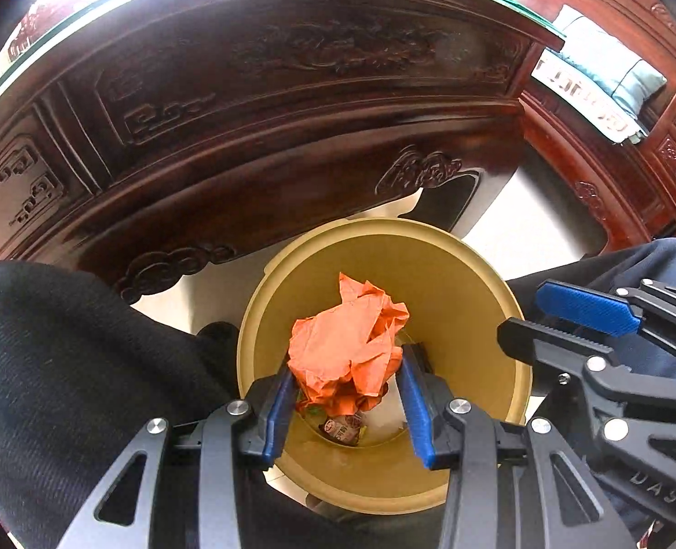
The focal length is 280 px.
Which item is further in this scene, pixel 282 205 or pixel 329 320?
pixel 282 205

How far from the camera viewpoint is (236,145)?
182 millimetres

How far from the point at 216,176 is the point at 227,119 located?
0.045 metres

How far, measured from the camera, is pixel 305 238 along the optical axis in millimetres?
266

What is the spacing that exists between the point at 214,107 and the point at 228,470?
20.0cm

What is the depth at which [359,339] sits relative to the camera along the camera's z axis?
10.6 centimetres

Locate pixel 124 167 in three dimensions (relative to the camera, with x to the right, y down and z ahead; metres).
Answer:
(-0.154, -0.078, 0.148)

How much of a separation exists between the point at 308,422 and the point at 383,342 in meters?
0.380

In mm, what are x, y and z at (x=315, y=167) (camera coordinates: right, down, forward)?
(-20, -93, 232)

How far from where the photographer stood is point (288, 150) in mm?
207

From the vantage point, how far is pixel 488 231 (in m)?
0.609

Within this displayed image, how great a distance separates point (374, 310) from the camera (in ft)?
0.374

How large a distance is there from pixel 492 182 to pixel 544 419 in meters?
0.417

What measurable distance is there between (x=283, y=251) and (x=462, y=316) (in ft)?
0.770

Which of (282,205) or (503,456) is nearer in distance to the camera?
(503,456)

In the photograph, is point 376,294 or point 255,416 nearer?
point 255,416

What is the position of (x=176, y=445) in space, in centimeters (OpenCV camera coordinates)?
(-4.8, 4.9, 6.1)

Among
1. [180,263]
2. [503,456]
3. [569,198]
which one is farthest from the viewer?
[569,198]

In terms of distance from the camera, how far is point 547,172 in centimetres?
60.5

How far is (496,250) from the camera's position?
58.8 centimetres

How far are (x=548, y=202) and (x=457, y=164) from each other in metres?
0.601

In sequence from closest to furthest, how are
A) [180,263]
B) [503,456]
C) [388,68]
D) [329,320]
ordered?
[503,456], [329,320], [388,68], [180,263]

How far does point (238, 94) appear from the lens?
0.155 m
